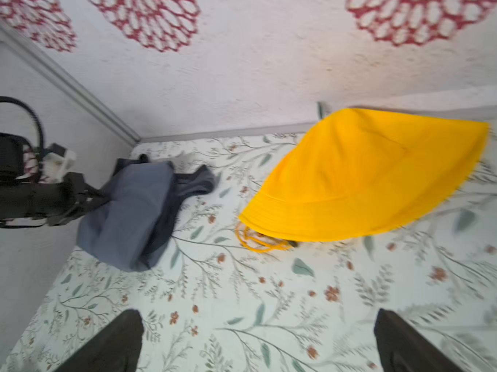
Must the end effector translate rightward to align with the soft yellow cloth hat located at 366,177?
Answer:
Yes
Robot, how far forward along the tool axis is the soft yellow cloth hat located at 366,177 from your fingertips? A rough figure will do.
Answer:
0.23 m
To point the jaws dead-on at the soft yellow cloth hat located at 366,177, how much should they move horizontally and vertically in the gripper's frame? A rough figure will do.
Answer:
Right by 0.14 m / down by 0.04 m
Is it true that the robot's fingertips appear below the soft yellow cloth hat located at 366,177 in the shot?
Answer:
Yes
